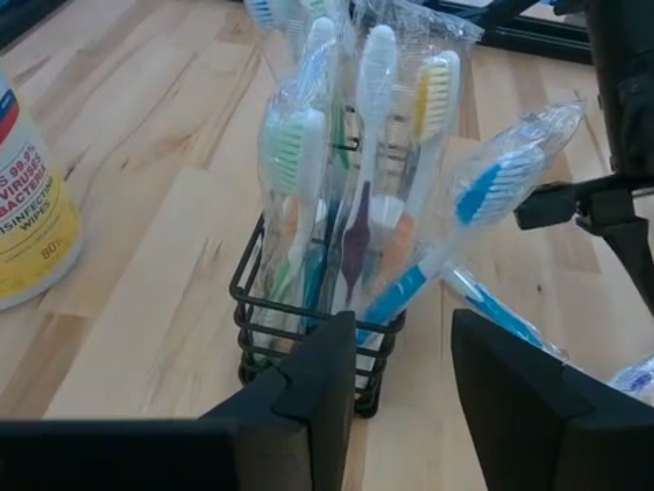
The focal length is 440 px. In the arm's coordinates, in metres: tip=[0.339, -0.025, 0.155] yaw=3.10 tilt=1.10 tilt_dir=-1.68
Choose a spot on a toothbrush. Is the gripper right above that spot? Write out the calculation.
Toothbrush: at (439, 77)
Spot straight below the gripper: below the image
Gap right in the image ~ 0.011 m
Gap up in the image ~ 0.082 m
Image right, in the arm's axes = (cos(yaw), sin(yaw)) = (cos(3.10), sin(3.10)) = (-0.999, 0.042)
Image up, in the arm's axes = (-sin(yaw), cos(yaw)) = (-0.042, -0.999)
Move = gap right * image right + gap up * image up = 0.011 * (-0.999, 0.042) + 0.082 * (-0.042, -0.999) = (-0.014, -0.081) m
Goal = tip + move = (0.339, -0.025) + (-0.014, -0.081) = (0.325, -0.106) m
Length of the move = sqrt((-0.014)**2 + (-0.081)**2) = 0.082 m
Lined up (within 0.02 m)? 0.082 >= 0.02, so no
